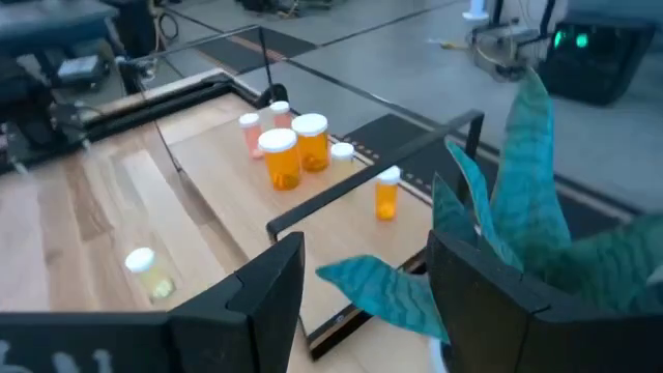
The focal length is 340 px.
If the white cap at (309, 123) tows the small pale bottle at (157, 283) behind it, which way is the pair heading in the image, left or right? Right
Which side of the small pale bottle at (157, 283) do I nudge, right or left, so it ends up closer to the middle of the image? Left
